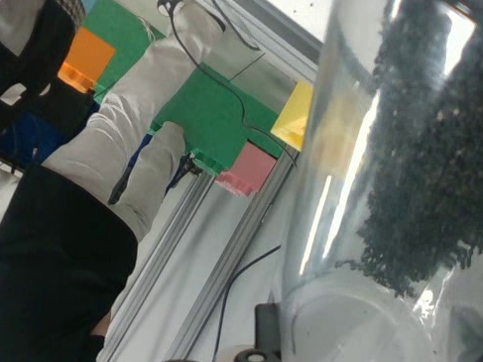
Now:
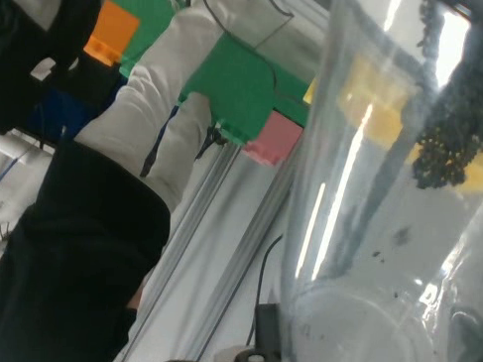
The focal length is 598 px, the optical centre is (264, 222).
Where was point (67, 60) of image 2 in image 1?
[38, 86]
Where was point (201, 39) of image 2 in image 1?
[175, 70]
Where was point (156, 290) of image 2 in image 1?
[126, 319]
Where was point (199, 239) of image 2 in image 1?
[171, 268]
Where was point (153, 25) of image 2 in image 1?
[128, 54]
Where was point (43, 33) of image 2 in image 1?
[13, 58]
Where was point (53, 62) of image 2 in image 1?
[23, 88]
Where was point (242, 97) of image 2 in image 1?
[216, 128]
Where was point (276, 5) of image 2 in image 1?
[243, 39]
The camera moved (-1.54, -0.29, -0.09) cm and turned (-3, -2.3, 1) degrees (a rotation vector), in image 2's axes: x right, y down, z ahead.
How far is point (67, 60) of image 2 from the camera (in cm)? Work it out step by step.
Same point in image 1: (38, 86)
Lens distortion: small
With the camera's turn undone = (38, 86) rotated by (3, 2.3, -1) degrees = (60, 59)
Shift in x = 60 − 67 = -7 px, too small to triangulate
Depth by eye ≈ 139.2 cm
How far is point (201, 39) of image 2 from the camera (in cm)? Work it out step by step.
Same point in image 1: (175, 70)
Lens distortion: small
With the camera's turn undone = (175, 70) rotated by (3, 2.3, -1) degrees = (195, 38)
Shift in x = 195 − 201 = -6 px, too small to triangulate
Depth by eye ≈ 183.3 cm
